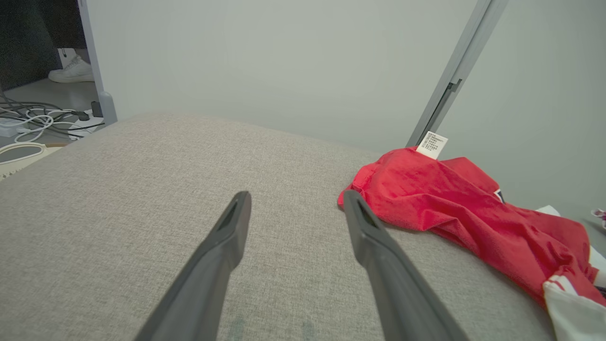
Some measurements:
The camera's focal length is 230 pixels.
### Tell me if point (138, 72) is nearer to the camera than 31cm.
nope

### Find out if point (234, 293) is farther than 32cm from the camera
nope

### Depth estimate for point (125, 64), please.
65.1cm

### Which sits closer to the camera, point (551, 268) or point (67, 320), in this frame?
point (67, 320)

